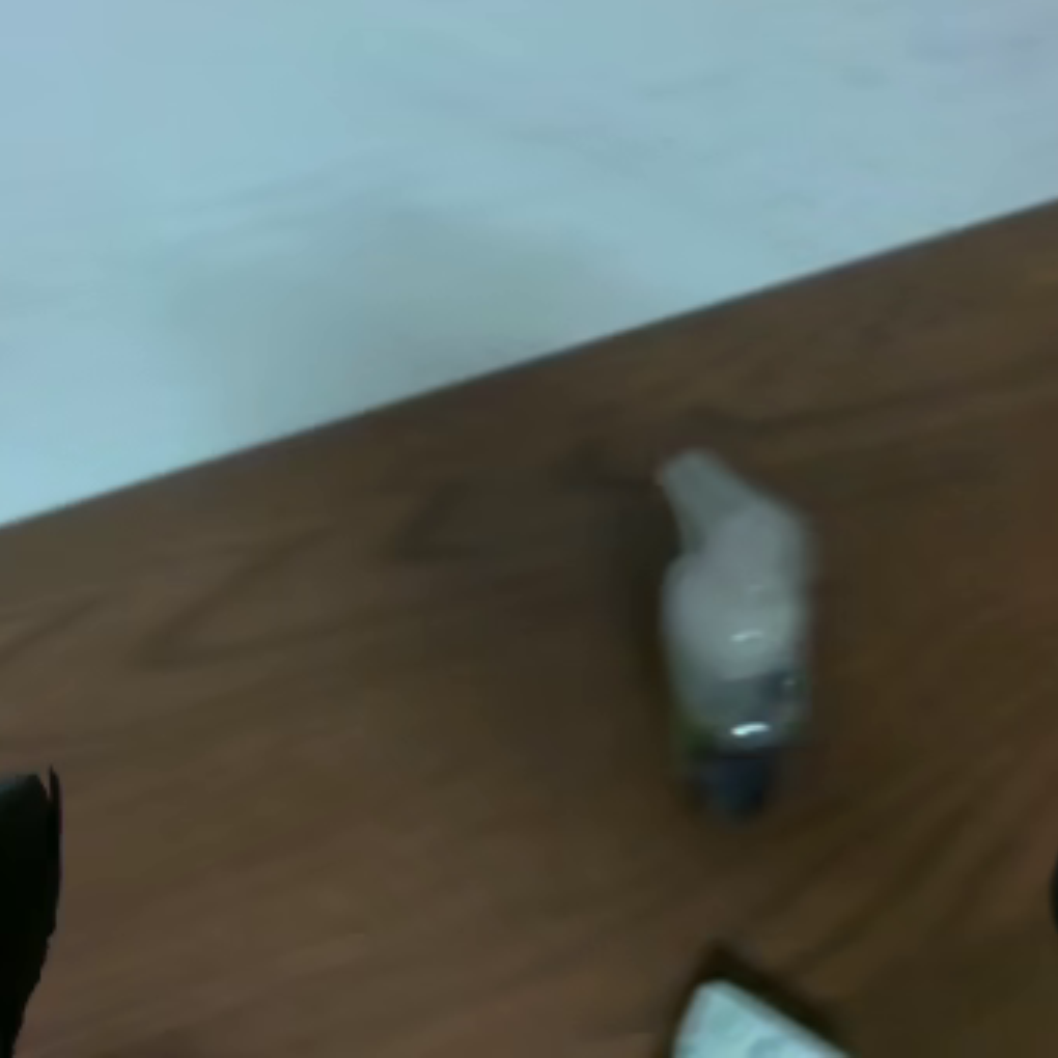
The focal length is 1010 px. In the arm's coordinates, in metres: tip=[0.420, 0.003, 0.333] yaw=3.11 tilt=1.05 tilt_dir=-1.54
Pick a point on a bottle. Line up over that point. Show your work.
Bottle: at (739, 577)
Going straight down, the gripper lands: below the image
Error right in the image ~ 0.041 m
Error up in the image ~ 0.138 m
Image right, in the arm's axes = (cos(yaw), sin(yaw)) = (cos(3.11), sin(3.11)) = (-1.000, 0.032)
Image up, in the arm's axes = (-sin(yaw), cos(yaw)) = (-0.032, -1.000)
Move = error right * image right + error up * image up = 0.041 * (-1.000, 0.032) + 0.138 * (-0.032, -1.000) = (-0.045, -0.137) m
Goal = tip + move = (0.420, 0.003) + (-0.045, -0.137) = (0.375, -0.134) m
Distance to move = sqrt((-0.045)**2 + (-0.137)**2) = 0.144 m
Lined up before the move (within 0.02 m)? 0.144 >= 0.02, so no
